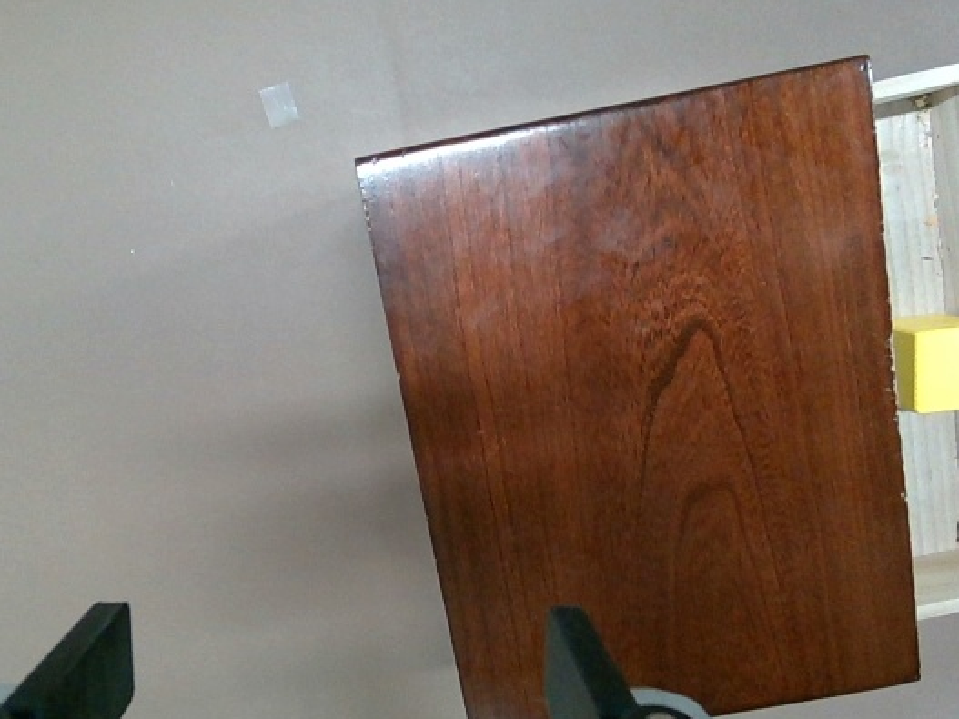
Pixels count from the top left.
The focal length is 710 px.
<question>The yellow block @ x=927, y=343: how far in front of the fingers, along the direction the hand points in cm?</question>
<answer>25</answer>
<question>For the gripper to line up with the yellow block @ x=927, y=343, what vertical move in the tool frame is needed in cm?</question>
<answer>up: 5</answer>
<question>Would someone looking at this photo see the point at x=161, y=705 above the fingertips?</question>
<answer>no</answer>
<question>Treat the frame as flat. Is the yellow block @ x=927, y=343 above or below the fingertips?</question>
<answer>above</answer>
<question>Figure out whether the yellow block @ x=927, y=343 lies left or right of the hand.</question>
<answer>right</answer>
